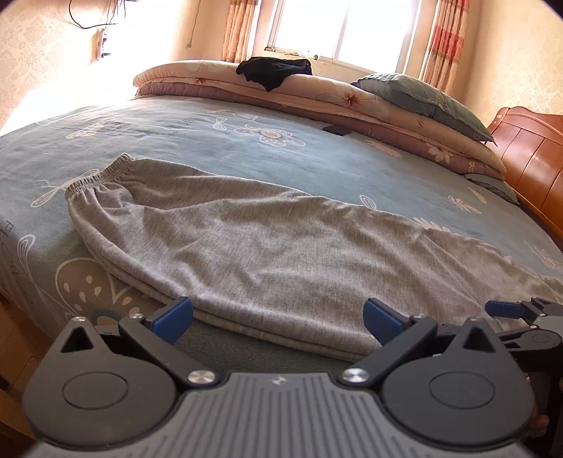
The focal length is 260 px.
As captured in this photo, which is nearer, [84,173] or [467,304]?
[467,304]

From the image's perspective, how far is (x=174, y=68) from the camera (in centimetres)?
95.1

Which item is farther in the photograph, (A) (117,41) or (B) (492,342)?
(A) (117,41)

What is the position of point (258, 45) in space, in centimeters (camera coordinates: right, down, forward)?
(-20.2, -191.3, 209.3)

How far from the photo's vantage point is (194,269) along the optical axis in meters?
0.206

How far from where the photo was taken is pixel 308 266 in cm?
24.0

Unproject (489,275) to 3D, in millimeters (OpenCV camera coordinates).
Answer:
(313, 56, 294)

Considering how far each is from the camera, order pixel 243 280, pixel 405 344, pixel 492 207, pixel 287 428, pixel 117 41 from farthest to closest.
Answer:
pixel 117 41 → pixel 492 207 → pixel 243 280 → pixel 405 344 → pixel 287 428

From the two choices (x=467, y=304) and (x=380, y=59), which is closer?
(x=467, y=304)

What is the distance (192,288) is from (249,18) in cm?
268.6

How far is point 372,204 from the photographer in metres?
0.393

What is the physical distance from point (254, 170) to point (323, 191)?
0.111 metres

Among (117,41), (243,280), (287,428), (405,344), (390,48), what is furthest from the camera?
(390,48)

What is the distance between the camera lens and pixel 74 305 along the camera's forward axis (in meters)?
0.165

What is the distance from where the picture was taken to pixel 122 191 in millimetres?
232

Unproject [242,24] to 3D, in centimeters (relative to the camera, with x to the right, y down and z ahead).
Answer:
(-33.9, -202.6, 186.2)

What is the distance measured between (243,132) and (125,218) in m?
0.455

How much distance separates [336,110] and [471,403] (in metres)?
1.111

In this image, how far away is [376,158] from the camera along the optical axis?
2.207 feet

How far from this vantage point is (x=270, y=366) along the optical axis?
0.159 m

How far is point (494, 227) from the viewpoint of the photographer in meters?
0.506

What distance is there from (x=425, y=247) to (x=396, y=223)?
5.1 cm

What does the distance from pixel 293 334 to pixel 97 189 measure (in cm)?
22.4
